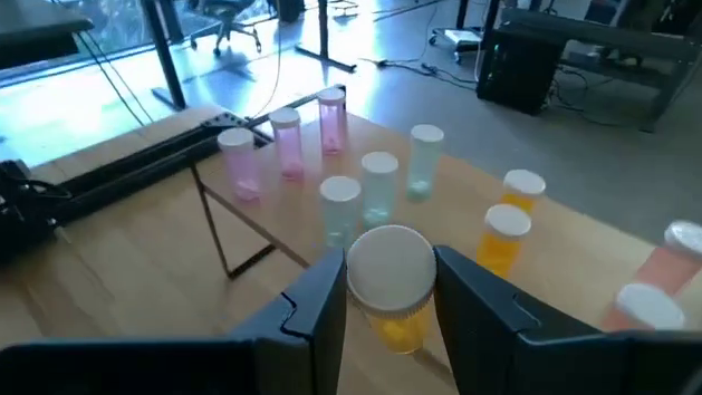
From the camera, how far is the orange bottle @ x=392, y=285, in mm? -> 98 millimeters.
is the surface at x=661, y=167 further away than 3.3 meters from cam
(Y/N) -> N
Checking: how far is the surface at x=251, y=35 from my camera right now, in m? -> Around 3.370 meters.
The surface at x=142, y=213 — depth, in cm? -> It's about 51.4 centimeters away.
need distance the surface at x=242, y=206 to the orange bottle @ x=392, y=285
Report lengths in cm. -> Roughly 23.9 centimeters in a straight line.
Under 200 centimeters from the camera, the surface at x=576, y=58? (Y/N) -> N
